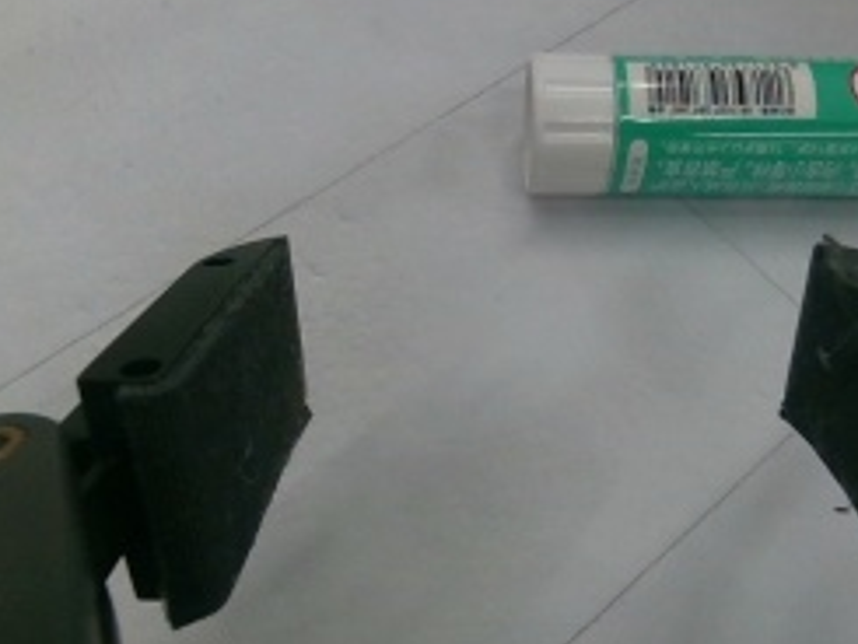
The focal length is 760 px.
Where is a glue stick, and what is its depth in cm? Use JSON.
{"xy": [705, 127], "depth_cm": 13.0}
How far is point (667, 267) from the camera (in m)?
0.145
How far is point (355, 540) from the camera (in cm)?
12.2
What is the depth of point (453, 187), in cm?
15.0
